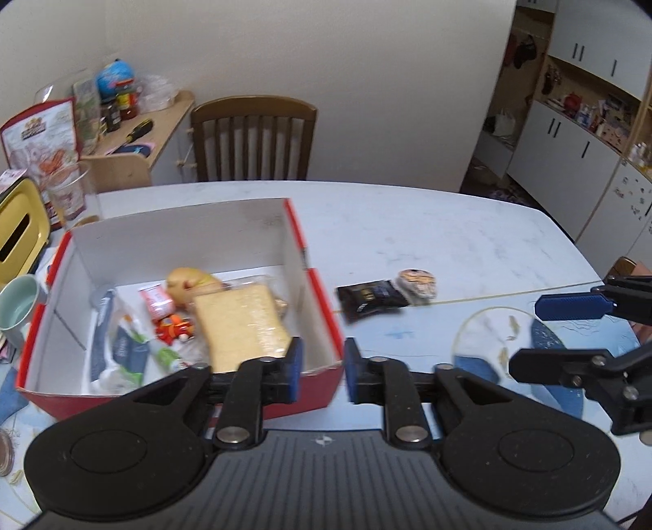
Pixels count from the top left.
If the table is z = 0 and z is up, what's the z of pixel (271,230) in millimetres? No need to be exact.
About 64 millimeters

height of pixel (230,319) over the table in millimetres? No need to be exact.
About 59 millimeters

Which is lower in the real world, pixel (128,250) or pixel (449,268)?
Pixel (449,268)

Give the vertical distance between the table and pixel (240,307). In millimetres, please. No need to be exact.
About 58 millimeters

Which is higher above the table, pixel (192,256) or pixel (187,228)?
Pixel (187,228)

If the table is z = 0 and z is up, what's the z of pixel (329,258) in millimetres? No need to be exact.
About 0 millimeters

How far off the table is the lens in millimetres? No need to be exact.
About 298 millimeters

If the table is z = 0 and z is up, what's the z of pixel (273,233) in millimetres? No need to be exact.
About 59 millimeters

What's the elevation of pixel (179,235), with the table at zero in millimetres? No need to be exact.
About 71 millimeters

